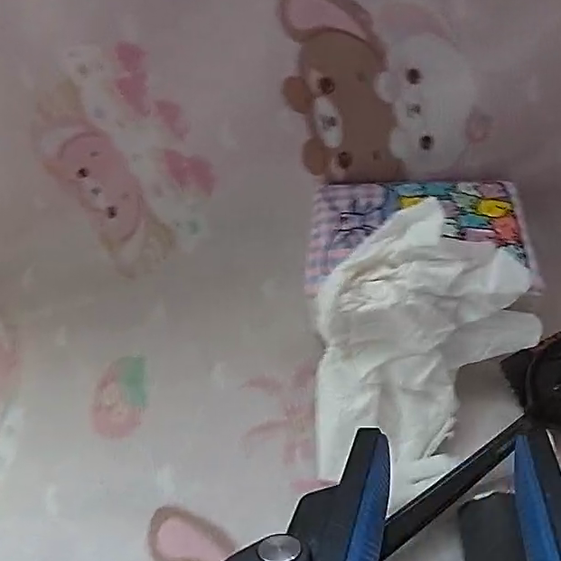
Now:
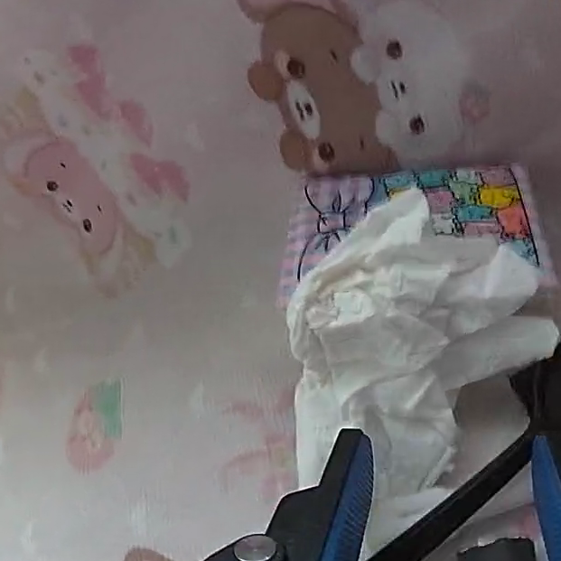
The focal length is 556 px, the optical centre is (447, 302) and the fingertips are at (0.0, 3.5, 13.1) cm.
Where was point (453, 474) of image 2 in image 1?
[453, 441]
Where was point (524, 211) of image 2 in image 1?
[516, 222]
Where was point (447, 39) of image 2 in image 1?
[460, 70]
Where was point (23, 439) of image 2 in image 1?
[45, 408]
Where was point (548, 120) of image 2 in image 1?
[539, 145]
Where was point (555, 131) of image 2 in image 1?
[544, 155]
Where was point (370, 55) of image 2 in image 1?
[392, 79]
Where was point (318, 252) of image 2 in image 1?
[341, 247]
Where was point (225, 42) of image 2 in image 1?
[264, 57]
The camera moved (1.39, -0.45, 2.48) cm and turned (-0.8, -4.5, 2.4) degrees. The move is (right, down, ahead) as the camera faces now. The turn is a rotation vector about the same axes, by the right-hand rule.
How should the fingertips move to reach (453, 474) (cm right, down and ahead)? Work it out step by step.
Same point in image 1: (453, 441)
Lens distortion: small
With the camera's turn undone = (453, 441) rotated by (0.8, 4.5, -2.4) degrees = (502, 432)
Parallax in x = 502 − 453 = 49 px
Pixels from centre = 502 − 447 = 55 px
Depth = (focal length × move right − pixels from centre × move ahead) / parallax = (556 × 1.39 − 55 × 2.48) / 49 = (772.84 − 136.4) / 49 = 636.44 / 49 = 13.0 cm
Right of the camera ≈ 0.1 cm
Down from the camera ≈ 4.2 cm
Offset = (right, down, depth) − fingertips = (0.1, 4.2, 13.0) − (0.0, 3.5, 13.1) = (0.1, 0.7, -0.1) cm
Is that point where the fingertips would close? yes
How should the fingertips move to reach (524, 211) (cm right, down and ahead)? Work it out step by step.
Same point in image 1: (516, 222)
Lens distortion: small
With the camera's turn undone = (516, 222) rotated by (0.8, 4.5, -2.4) degrees = (557, 209)
Parallax in x = 557 − 524 = 33 px
Pixels from centre = 557 − 447 = 110 px
Depth = (focal length × move right − pixels from centre × move ahead) / parallax = (556 × 1.39 − 110 × 2.48) / 33 = (772.84 − 272.8) / 33 = 500.04 / 33 = 15.2 cm
Right of the camera = (x − centre x) × depth / focal length = (524 − 447) × 15.2 / 556 = 2.1 cm
Down from the camera = (y − centre y) × depth / focal length = (211 − 302) × 15.2 / 556 = -2.5 cm
Offset = (right, down, depth) − fingertips = (2.1, -2.5, 15.2) − (0.0, 3.5, 13.1) = (2.1, -6.0, 2.1) cm
Is that point where the fingertips would close? no
